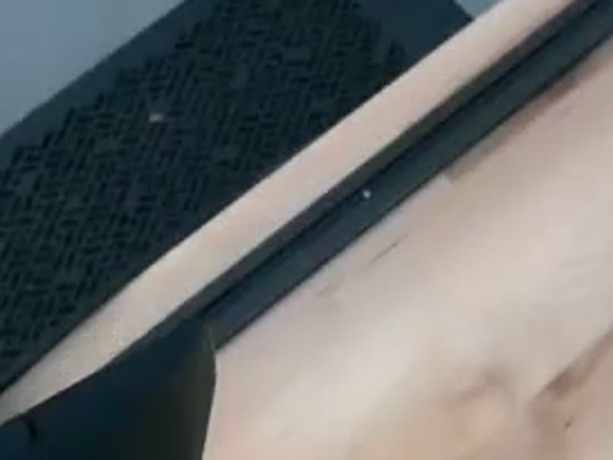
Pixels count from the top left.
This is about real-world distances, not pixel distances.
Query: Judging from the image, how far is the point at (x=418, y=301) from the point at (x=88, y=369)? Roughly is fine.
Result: approximately 0.13 m
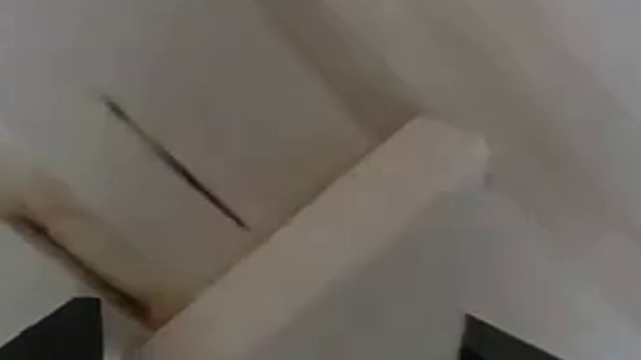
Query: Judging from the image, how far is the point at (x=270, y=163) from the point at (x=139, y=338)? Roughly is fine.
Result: approximately 0.03 m
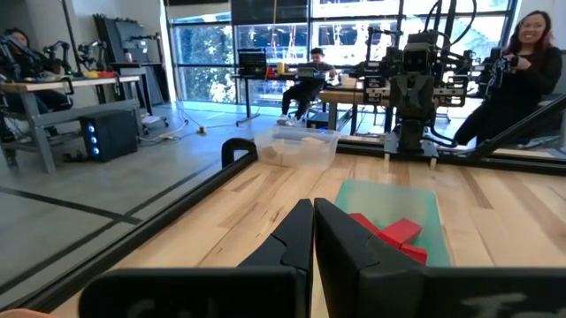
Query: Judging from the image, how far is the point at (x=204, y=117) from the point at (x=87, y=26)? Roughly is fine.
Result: approximately 2.10 m
